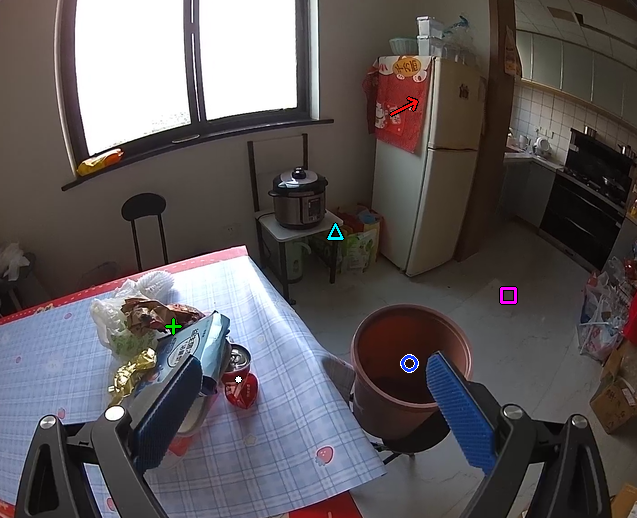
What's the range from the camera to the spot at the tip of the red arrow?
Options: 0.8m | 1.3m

1.3m

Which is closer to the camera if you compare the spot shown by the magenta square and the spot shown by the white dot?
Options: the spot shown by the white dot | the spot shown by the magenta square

the spot shown by the white dot

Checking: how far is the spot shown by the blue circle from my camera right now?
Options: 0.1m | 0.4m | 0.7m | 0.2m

0.7m

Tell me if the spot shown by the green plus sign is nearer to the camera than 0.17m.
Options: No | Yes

No

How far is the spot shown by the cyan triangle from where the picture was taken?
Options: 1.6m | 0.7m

1.6m

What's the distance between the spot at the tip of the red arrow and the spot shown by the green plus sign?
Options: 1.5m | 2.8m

1.5m

